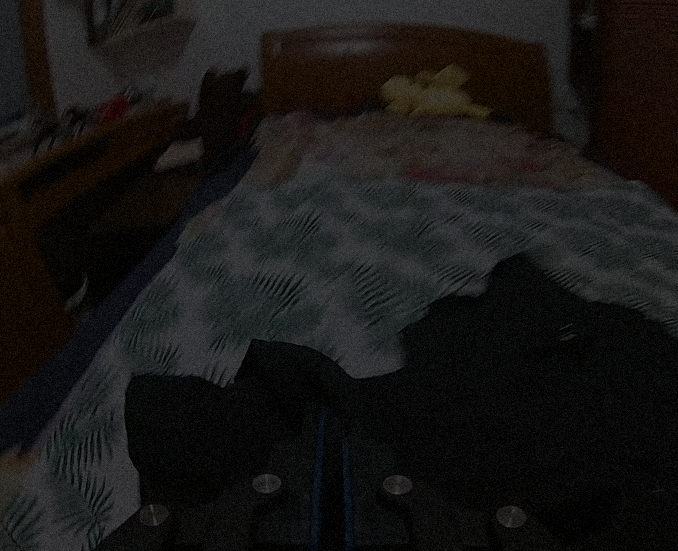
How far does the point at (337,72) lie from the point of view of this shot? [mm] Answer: 1500 mm
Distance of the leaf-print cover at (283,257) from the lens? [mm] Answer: 557 mm
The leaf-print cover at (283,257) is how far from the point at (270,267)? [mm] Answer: 30 mm
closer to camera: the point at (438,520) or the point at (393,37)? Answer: the point at (438,520)
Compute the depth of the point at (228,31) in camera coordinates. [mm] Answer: 1468 mm
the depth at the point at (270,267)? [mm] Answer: 538 mm
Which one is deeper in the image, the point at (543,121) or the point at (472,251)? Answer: the point at (543,121)
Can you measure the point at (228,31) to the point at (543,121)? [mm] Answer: 1601 mm
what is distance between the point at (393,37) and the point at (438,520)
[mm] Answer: 1816 mm
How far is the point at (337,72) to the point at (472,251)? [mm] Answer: 1314 mm
